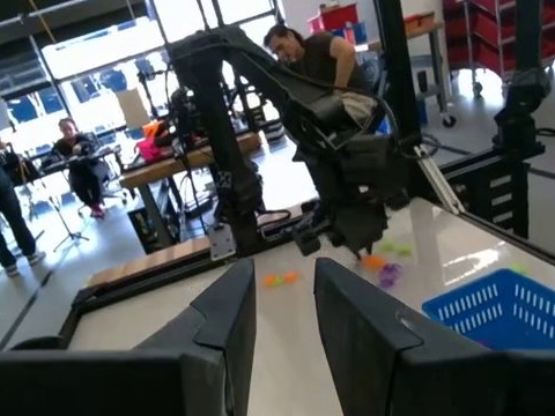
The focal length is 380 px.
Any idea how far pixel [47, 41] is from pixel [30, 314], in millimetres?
2747
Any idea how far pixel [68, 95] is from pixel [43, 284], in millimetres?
1958
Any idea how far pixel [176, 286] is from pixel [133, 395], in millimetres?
713
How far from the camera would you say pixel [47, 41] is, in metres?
3.542
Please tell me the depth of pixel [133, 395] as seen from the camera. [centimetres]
3.5
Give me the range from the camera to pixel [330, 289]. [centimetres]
9.0
